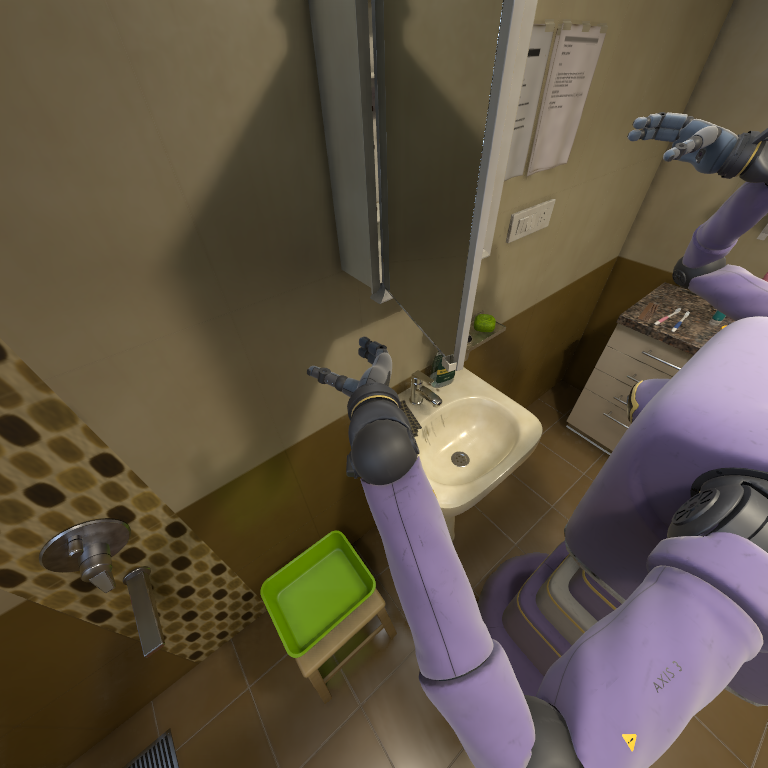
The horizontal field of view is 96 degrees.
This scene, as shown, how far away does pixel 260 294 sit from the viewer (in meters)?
0.686

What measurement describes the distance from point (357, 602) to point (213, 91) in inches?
50.51

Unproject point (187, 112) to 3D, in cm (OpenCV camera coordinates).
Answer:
(-27.3, -37.7, 47.6)

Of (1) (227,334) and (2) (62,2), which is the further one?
(1) (227,334)

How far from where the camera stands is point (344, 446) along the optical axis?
1.166 meters

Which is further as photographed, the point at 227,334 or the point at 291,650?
the point at 291,650

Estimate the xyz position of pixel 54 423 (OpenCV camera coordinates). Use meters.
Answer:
(-0.558, 0.067, 0.581)

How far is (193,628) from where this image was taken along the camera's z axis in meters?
1.191

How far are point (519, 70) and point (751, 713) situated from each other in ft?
6.886

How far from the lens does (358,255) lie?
691 mm

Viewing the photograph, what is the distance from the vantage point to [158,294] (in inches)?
22.59

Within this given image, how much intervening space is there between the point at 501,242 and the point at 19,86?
1067 mm

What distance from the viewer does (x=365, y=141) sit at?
1.747 ft

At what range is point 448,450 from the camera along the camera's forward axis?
1170 millimetres

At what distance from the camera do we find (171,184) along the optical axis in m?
0.507

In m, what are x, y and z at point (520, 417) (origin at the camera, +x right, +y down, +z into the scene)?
(0.440, 0.108, 1.106)

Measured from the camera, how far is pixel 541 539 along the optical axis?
5.419 ft

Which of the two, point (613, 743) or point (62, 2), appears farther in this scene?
point (62, 2)

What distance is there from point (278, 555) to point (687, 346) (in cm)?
178.3

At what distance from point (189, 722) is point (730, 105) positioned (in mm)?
3023

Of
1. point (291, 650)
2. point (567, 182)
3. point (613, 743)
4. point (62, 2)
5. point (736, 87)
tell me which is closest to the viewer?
point (613, 743)

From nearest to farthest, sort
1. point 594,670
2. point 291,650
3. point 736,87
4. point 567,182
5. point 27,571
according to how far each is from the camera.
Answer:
point 594,670 → point 27,571 → point 291,650 → point 567,182 → point 736,87

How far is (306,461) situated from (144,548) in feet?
1.477
